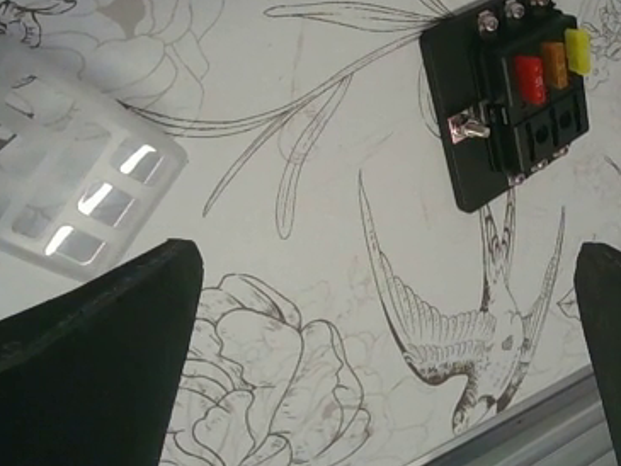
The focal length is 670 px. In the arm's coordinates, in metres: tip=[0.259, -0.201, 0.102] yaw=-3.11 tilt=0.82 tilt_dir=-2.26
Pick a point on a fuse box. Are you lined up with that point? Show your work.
Fuse box: at (507, 60)
Spot straight below the gripper: (209, 157)
Error right in the picture: about 0.117 m
Error up in the picture: about 0.026 m
Picture right, in the arm's axes = (cos(yaw), sin(yaw)) = (cos(-3.11), sin(-3.11)) = (-1.000, -0.032)
Picture up, in the arm's axes = (-sin(yaw), cos(yaw)) = (0.032, -1.000)
Move = error right * picture right + error up * picture up = 0.117 * (-1.000, -0.032) + 0.026 * (0.032, -1.000) = (-0.116, -0.030) m
Goal = tip + move = (0.259, -0.201) + (-0.116, -0.030) = (0.143, -0.231) m
Length of the move = sqrt((-0.116)^2 + (-0.030)^2) = 0.120 m
Lined up (within 0.02 m)? 0.120 >= 0.02, so no
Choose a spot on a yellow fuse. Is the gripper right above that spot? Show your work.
Yellow fuse: at (575, 39)
Spot straight below the gripper: (209, 157)
Error right in the picture: about 0.148 m
Error up in the picture: about 0.033 m
Picture right, in the arm's axes = (cos(yaw), sin(yaw)) = (cos(-3.11), sin(-3.11)) = (-1.000, -0.032)
Picture up, in the arm's axes = (-sin(yaw), cos(yaw)) = (0.032, -1.000)
Move = error right * picture right + error up * picture up = 0.148 * (-1.000, -0.032) + 0.033 * (0.032, -1.000) = (-0.147, -0.038) m
Goal = tip + move = (0.259, -0.201) + (-0.147, -0.038) = (0.112, -0.239) m
Length of the move = sqrt((-0.147)^2 + (-0.038)^2) = 0.152 m
Lined up (within 0.02 m)? 0.152 >= 0.02, so no
